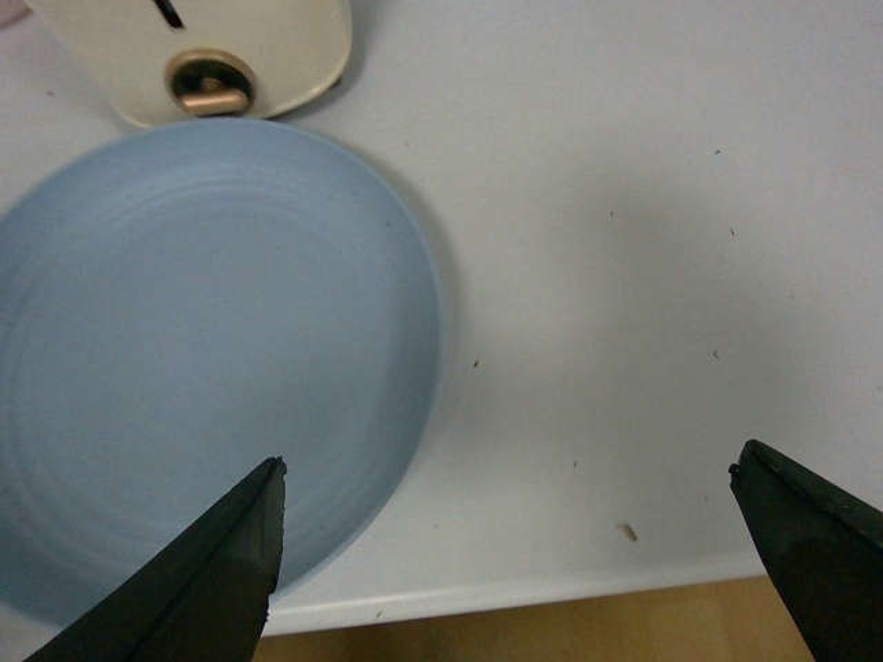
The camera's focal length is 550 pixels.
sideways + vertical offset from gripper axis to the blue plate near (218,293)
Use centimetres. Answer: left 11.4; down 4.1
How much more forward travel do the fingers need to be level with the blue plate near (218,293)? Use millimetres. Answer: 158
